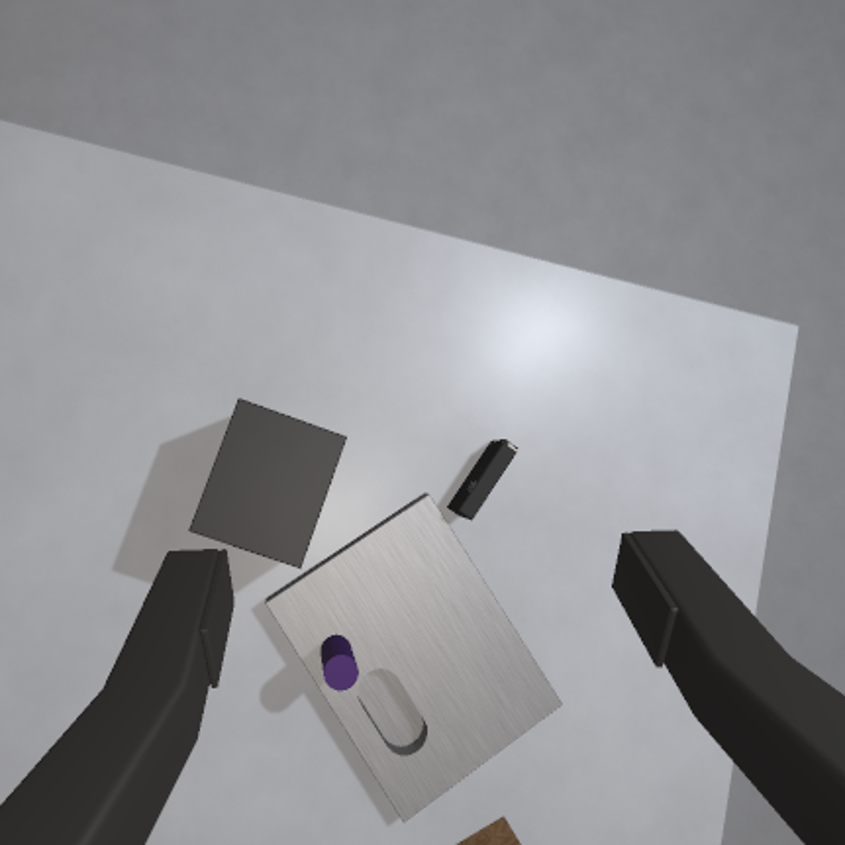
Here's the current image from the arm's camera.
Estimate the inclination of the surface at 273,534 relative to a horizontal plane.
0 deg
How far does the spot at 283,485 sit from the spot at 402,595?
11.2 cm
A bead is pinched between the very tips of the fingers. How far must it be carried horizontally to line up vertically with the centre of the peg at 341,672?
9.1 cm
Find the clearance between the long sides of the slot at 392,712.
2.6 cm
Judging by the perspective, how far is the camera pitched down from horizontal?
78 deg
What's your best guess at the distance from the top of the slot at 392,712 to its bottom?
1.3 cm
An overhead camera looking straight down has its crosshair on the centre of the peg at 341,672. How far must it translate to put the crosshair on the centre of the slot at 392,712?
4.9 cm
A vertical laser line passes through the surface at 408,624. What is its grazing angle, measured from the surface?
90 deg
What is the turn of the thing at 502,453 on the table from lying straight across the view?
55 deg
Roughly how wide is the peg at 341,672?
1.8 cm
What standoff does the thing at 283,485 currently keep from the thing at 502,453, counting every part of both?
7.8 cm
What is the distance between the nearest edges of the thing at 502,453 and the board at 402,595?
0.7 cm
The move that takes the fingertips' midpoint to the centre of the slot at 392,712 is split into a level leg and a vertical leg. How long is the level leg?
13.2 cm
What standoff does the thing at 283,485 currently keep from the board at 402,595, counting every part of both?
1.3 cm
